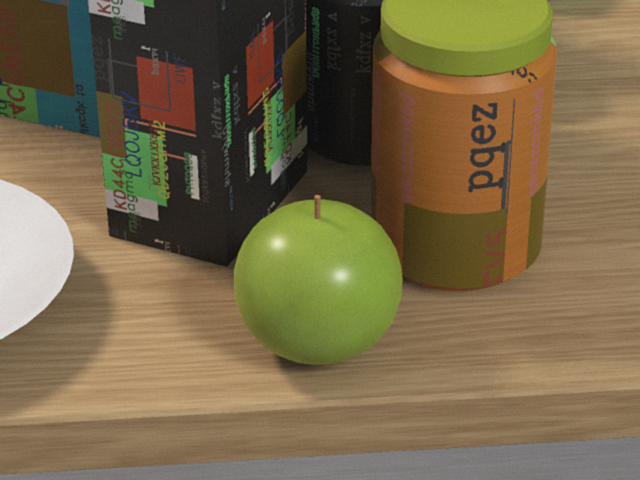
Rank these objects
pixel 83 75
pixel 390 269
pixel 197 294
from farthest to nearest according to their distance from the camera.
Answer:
1. pixel 83 75
2. pixel 197 294
3. pixel 390 269

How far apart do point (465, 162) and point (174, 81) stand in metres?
0.128

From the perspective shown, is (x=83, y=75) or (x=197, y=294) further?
(x=83, y=75)

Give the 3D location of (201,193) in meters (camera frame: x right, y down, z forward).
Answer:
(-0.052, -0.021, 0.786)

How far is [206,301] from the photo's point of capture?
2.569 ft

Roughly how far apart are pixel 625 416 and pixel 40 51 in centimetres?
34.2

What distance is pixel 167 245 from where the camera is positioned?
2.662 feet

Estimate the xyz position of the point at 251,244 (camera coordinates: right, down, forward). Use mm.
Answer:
(-28, 2, 725)

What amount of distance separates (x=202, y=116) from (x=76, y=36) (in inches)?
5.22

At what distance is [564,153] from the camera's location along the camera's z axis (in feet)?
2.893

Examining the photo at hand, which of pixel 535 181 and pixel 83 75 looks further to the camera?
pixel 83 75

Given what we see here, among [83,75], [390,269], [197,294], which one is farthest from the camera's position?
[83,75]

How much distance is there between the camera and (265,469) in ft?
5.306

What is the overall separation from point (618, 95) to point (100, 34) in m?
0.300

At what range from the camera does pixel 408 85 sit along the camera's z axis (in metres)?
0.732

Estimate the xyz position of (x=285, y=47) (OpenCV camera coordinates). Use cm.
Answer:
(-1.6, -8.7, 80.6)

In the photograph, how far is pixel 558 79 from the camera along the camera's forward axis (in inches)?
37.10

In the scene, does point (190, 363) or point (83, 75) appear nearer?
point (190, 363)

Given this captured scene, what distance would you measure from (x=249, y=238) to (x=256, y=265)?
0.058 feet

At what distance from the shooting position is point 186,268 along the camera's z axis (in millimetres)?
804

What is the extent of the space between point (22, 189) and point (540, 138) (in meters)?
0.238

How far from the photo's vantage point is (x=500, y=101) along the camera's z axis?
0.728 metres

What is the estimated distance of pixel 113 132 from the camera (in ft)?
2.586
